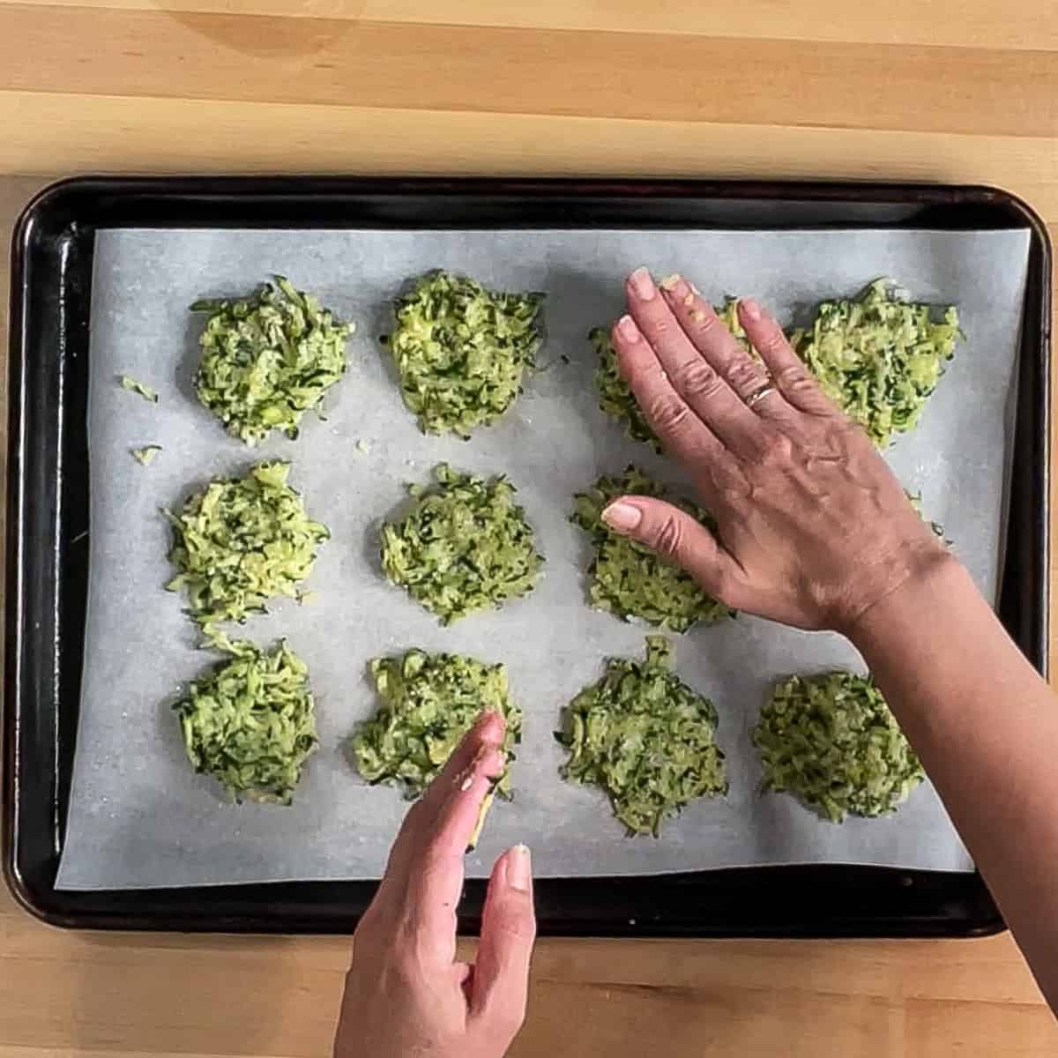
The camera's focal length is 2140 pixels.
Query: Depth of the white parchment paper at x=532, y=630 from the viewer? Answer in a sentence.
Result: The range from the camera to the white parchment paper at x=532, y=630 is 0.943 meters.
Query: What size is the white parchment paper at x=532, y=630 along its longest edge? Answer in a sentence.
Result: At full length, the white parchment paper at x=532, y=630 measures close to 0.412 meters.
